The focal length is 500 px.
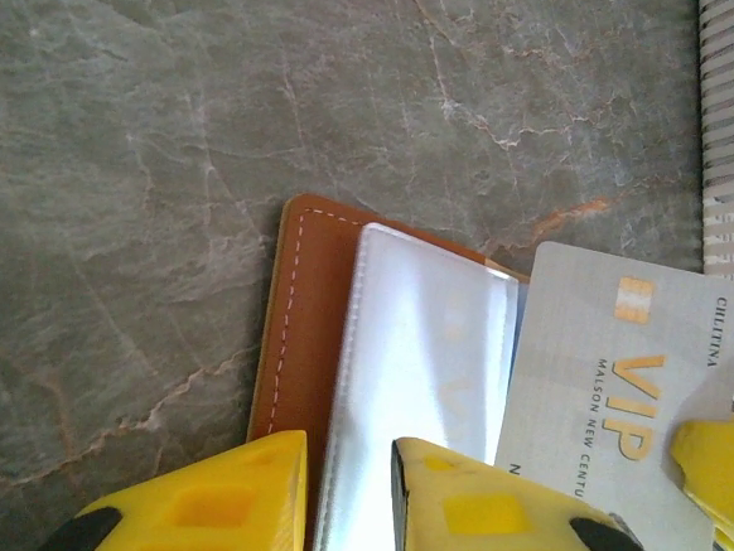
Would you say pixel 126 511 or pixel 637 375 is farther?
pixel 637 375

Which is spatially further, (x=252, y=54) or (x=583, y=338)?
(x=583, y=338)

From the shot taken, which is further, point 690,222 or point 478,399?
point 690,222

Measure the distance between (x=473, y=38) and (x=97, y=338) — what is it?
13.1cm

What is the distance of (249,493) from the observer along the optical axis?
0.231 ft

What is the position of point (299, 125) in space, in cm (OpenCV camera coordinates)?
(-1.5, -3.3, 10.8)

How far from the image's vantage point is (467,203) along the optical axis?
0.461 ft

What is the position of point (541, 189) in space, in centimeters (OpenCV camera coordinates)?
(5.7, -2.8, 16.4)

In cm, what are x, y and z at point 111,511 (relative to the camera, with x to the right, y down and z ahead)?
(-3.5, 3.2, 6.5)

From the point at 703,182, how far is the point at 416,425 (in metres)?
0.23

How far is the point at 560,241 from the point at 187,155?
0.13m

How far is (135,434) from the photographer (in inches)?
3.21

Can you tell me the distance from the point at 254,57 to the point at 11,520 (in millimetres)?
92

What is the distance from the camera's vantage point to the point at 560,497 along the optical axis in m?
0.07

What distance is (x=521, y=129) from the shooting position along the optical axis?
6.31 inches

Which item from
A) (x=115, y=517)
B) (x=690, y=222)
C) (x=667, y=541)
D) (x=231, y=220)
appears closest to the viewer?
(x=115, y=517)

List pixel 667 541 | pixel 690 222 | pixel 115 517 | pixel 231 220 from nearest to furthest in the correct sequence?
pixel 115 517, pixel 231 220, pixel 667 541, pixel 690 222

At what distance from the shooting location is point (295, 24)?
0.360 feet

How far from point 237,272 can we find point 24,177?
1.50 inches

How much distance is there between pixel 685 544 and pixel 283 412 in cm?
10.3

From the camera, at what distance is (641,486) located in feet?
0.40

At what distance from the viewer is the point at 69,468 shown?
0.07m

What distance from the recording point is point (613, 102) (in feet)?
0.66
